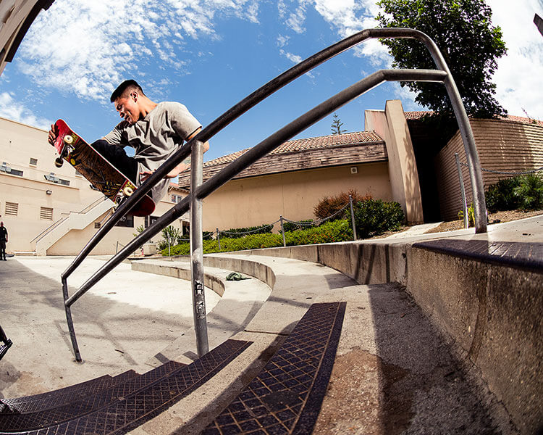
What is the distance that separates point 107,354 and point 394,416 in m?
2.90

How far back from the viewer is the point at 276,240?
9.74 m

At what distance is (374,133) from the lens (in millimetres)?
15164

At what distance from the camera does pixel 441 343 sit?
0.91 metres

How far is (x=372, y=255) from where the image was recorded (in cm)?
285

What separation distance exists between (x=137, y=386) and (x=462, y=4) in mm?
15277

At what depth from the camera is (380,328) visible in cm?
115

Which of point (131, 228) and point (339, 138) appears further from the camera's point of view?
point (131, 228)

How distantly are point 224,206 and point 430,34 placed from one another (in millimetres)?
11059

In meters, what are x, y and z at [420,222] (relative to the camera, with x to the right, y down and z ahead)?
(5.36, 0.20, 10.60)

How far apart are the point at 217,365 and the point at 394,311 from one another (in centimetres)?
80

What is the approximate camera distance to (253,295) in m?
3.82

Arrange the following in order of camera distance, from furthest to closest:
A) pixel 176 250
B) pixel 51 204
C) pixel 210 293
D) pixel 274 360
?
pixel 51 204
pixel 176 250
pixel 210 293
pixel 274 360

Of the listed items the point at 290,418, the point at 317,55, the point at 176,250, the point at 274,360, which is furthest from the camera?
the point at 176,250

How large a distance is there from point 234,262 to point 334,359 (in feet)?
21.1

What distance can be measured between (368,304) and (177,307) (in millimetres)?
3767

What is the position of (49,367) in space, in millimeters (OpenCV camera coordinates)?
(-1834, 1235, 2432)

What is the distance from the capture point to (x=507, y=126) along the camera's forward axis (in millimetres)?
9789

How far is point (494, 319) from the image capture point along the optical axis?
632 millimetres

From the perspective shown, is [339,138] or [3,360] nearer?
[3,360]

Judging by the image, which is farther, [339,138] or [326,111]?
[339,138]

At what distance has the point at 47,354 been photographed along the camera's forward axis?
105 inches

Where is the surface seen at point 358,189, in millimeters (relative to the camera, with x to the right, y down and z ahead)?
(3768, -1204, 12711)
